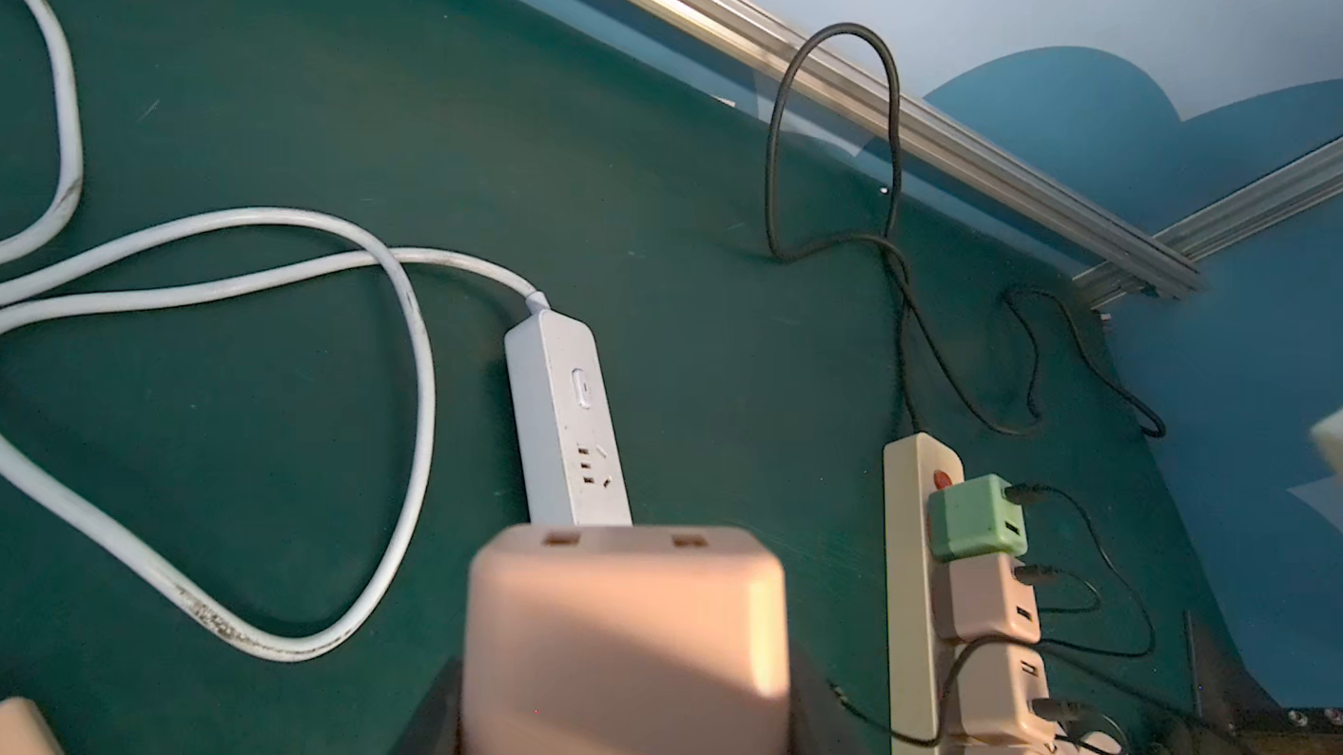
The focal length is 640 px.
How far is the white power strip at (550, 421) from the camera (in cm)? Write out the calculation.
Actual size: about 4.4 cm
Edges: (518, 427), (609, 413)
Apparent size = sqrt((609 - 518)^2 + (427 - 413)^2) = 92 px
Distance = focal length * actual size / apparent size = 640 * 4.4 / 92 = 30.6 cm
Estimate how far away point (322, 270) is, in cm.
29.2
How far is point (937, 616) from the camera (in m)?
0.357
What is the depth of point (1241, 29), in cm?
50.4
